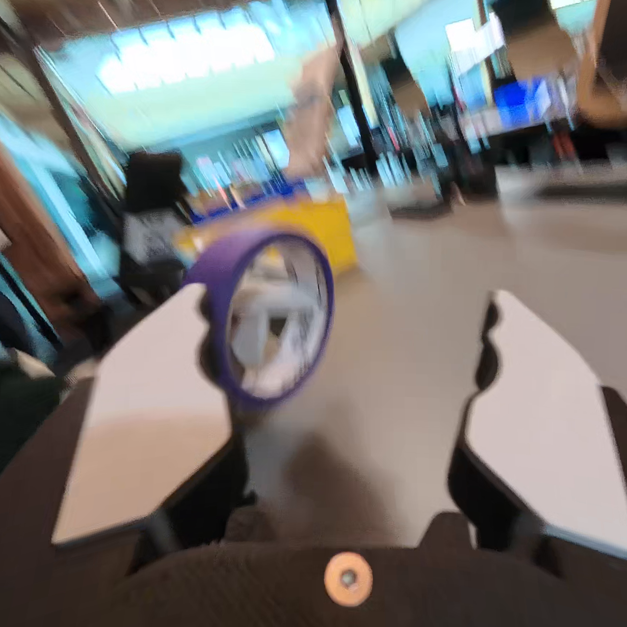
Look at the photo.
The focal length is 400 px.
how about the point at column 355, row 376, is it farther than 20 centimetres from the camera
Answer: yes
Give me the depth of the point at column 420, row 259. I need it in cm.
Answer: 51 centimetres
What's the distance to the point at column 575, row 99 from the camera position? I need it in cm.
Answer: 38 centimetres
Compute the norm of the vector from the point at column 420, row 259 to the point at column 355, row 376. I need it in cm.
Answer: 25 centimetres
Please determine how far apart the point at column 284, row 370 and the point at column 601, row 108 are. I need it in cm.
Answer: 39 centimetres
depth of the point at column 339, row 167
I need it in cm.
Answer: 406 centimetres
